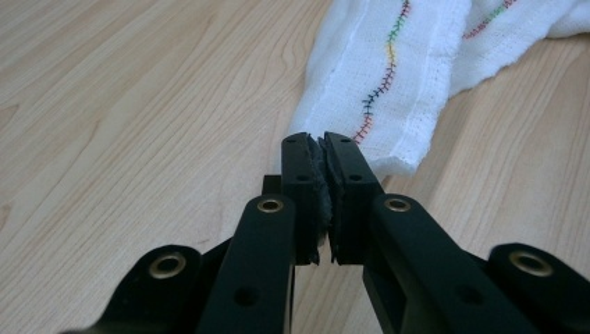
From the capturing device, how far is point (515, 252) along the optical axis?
0.201ft

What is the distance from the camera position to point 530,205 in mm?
141

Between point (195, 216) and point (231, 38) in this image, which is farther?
point (231, 38)

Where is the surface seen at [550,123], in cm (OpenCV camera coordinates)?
(13.7, -2.4, 16.1)

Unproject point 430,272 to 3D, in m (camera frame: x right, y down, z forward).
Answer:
(0.025, 0.019, 0.055)

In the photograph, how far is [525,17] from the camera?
7.26 inches

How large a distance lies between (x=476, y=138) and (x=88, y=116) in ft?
0.755

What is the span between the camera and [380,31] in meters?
0.142

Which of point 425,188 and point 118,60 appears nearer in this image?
point 425,188

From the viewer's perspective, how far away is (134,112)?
0.188 metres

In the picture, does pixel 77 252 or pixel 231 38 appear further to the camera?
pixel 231 38

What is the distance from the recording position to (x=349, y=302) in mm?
128

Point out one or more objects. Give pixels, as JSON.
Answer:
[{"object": "towel", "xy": [390, 77]}]

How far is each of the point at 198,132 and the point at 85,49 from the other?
127mm

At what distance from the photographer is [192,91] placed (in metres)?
0.193

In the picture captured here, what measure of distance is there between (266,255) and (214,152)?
4.67 inches

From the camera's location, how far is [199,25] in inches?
8.79

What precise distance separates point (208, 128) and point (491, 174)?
154 millimetres
